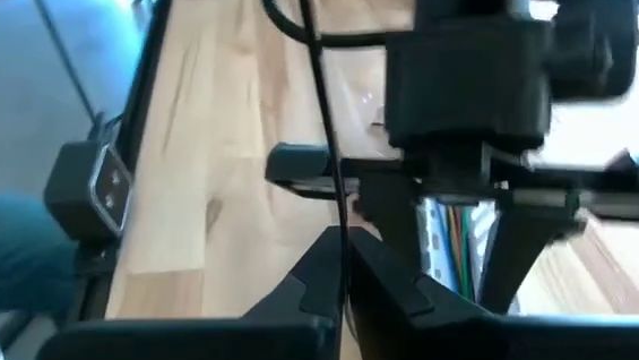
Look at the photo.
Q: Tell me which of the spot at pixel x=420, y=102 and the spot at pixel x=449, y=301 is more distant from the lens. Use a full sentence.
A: Between the spot at pixel x=420, y=102 and the spot at pixel x=449, y=301, the one lying at greater depth is the spot at pixel x=420, y=102.
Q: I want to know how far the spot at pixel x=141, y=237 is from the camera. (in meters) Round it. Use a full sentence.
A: The camera sees the spot at pixel x=141, y=237 at a depth of 0.24 m.
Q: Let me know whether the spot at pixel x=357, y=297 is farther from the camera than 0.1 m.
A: No.
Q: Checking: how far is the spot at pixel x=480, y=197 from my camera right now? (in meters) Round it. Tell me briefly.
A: The spot at pixel x=480, y=197 sits 0.15 m from the camera.
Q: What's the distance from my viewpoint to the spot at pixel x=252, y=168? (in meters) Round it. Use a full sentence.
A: From where the picture was taken, the spot at pixel x=252, y=168 is about 0.29 m away.
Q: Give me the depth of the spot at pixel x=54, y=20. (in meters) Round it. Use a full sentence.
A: The spot at pixel x=54, y=20 is at a depth of 1.81 m.
